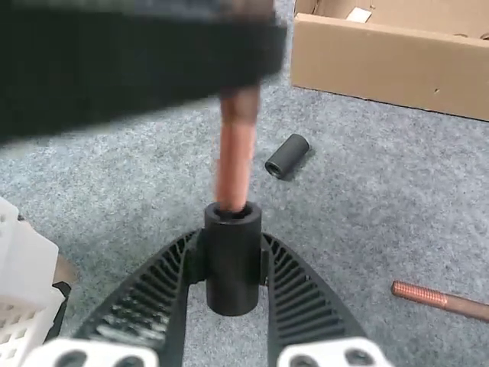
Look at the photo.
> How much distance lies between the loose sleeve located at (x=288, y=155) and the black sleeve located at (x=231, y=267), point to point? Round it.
Roughly 16 cm
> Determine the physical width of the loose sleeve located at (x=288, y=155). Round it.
Roughly 2 cm
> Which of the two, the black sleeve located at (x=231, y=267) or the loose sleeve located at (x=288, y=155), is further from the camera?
The loose sleeve
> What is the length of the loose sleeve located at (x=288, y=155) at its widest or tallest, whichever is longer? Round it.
Roughly 4 cm
